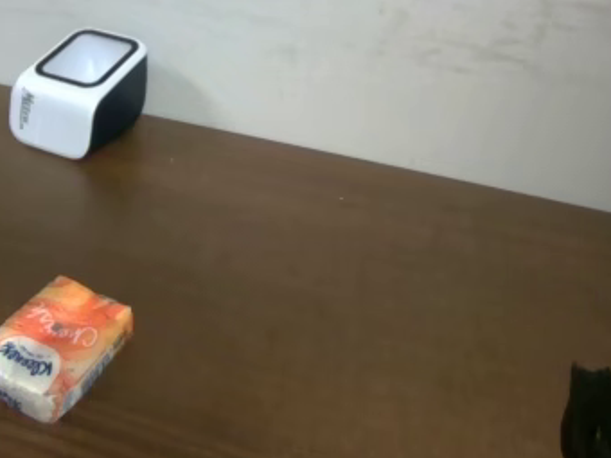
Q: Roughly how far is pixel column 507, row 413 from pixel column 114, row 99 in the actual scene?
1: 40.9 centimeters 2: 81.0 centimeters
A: 1
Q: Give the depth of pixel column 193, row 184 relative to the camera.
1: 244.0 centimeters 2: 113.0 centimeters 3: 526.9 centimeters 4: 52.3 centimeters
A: 4
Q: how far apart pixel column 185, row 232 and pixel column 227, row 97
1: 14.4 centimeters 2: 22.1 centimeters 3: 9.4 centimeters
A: 2
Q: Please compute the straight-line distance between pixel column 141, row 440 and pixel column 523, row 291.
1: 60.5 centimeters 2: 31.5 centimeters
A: 2
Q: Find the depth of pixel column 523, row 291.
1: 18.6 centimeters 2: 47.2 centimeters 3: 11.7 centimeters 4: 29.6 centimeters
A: 2
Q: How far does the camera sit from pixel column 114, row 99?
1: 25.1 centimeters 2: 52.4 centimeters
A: 2
